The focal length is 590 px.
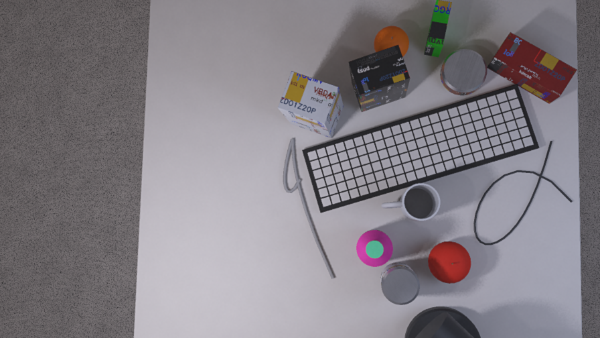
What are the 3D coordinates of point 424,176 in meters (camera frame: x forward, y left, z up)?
(1.132, -0.240, -0.015)

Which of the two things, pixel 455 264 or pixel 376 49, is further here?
pixel 376 49

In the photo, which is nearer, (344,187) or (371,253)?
(371,253)

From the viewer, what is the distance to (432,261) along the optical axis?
1.08m

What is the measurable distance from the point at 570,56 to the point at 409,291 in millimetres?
554

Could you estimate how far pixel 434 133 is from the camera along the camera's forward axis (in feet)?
3.74

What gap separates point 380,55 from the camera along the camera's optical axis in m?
1.02

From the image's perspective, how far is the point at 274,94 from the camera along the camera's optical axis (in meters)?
1.20

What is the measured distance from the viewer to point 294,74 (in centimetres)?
102.5

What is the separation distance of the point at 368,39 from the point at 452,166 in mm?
305

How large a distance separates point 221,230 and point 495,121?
0.58 m

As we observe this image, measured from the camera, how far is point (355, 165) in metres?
1.15

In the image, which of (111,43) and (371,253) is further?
(111,43)

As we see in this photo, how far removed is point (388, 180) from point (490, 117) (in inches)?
9.01

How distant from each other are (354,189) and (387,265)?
6.26 inches

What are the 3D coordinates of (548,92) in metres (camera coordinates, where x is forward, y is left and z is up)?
(1.080, -0.455, 0.141)

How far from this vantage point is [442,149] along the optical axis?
113.2 centimetres

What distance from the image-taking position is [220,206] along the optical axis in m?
1.19

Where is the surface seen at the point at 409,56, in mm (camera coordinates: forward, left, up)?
(1173, -218, 224)

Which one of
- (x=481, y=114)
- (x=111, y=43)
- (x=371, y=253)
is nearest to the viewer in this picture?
(x=371, y=253)

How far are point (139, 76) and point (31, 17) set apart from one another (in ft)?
1.43

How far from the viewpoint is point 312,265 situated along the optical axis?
1.16 metres

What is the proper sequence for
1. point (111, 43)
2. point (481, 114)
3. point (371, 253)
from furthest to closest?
point (111, 43), point (481, 114), point (371, 253)
